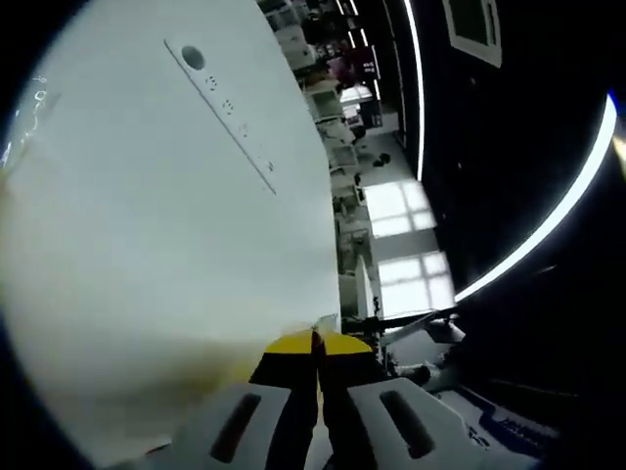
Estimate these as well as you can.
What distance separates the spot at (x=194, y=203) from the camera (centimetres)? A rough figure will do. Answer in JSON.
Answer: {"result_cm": 15}
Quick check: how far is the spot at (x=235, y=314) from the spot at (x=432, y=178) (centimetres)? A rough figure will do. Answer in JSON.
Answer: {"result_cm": 526}
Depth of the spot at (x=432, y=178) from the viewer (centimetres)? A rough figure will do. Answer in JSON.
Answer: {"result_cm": 433}
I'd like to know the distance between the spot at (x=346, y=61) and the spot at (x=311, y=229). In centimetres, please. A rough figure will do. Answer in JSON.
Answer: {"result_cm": 305}
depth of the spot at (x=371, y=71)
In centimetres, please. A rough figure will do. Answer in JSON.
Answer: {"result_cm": 228}
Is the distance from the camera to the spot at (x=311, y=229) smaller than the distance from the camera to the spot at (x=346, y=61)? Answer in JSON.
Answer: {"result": true}
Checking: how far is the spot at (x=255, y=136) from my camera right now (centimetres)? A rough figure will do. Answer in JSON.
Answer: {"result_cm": 28}
